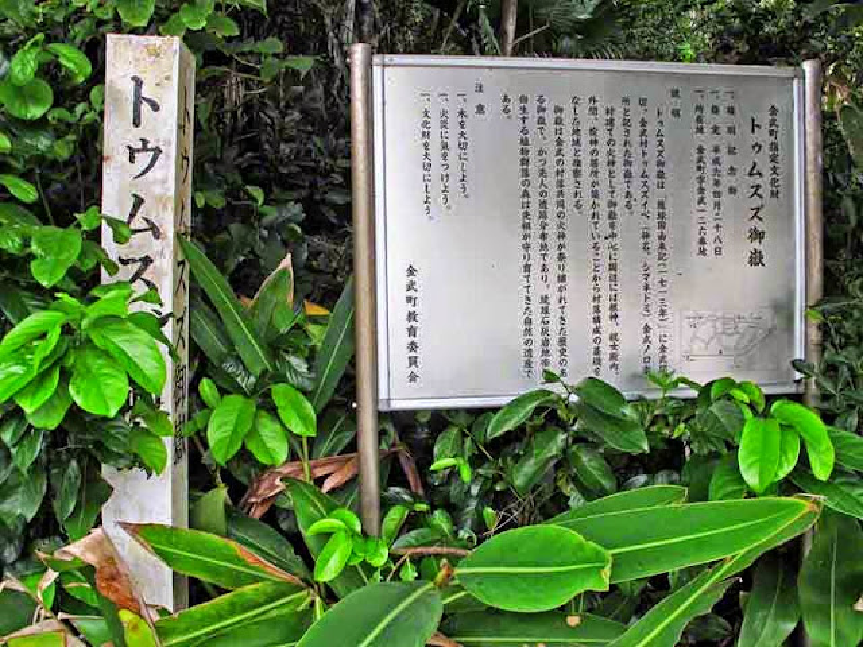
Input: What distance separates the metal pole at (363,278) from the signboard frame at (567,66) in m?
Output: 0.82 m
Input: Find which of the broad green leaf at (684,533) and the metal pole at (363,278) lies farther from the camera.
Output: the metal pole
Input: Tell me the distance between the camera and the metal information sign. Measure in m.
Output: 3.18 m
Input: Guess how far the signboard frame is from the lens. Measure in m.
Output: 3.17 m
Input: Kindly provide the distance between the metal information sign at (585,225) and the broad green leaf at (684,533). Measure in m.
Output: 0.95 m
